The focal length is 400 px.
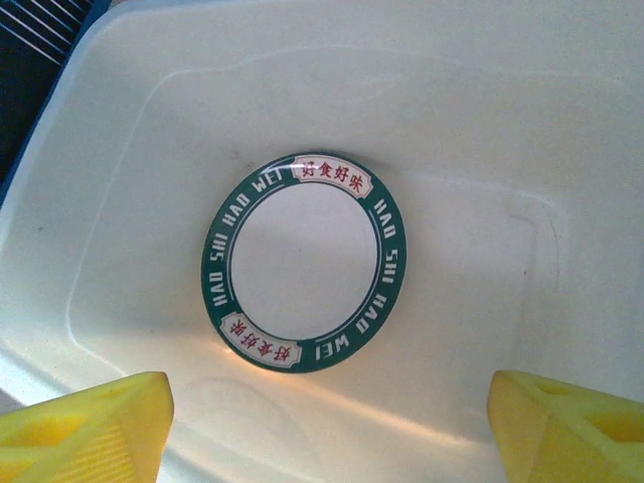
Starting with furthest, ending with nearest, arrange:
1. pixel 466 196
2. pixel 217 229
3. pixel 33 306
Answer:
1. pixel 217 229
2. pixel 466 196
3. pixel 33 306

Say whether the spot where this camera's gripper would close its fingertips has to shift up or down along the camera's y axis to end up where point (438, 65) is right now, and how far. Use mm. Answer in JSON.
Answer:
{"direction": "up", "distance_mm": 121}

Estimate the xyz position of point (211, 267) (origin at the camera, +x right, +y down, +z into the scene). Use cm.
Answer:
(-9.8, 1.9, 34.5)

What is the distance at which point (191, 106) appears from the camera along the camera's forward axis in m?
0.299

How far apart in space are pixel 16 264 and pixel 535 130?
308 millimetres

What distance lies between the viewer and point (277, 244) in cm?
33.4

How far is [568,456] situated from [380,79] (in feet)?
0.656

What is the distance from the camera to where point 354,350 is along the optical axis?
0.277 meters

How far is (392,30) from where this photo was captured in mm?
179

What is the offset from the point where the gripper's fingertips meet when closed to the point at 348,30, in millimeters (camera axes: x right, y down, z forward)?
(11, -139, 98)

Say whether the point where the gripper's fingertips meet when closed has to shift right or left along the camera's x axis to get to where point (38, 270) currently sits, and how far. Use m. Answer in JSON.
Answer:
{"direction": "left", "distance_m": 0.180}

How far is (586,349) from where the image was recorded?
253 millimetres

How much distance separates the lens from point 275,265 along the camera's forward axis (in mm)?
331

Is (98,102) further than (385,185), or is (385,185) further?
(385,185)

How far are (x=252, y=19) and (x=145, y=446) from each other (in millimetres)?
206

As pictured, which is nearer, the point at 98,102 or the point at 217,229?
the point at 98,102

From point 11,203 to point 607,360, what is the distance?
380mm

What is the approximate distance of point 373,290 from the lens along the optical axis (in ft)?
0.954

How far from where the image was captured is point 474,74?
0.184 m

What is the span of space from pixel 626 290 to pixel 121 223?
0.350 meters

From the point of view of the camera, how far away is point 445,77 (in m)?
0.196

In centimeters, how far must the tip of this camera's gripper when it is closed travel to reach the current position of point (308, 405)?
24.0

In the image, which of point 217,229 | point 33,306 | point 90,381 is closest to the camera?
point 90,381

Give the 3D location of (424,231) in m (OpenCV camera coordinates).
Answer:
(0.080, -0.011, 0.312)

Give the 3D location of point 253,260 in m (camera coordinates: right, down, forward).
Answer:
(-0.060, 0.012, 0.339)

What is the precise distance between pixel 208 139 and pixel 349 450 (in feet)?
0.894

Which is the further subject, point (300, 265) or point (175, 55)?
point (300, 265)
